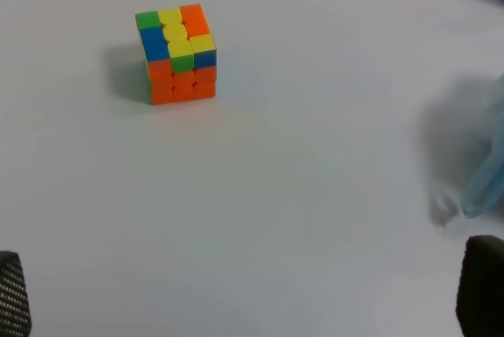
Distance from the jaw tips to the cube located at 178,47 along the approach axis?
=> 32.1 centimeters from the fingertips.
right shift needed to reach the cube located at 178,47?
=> nope
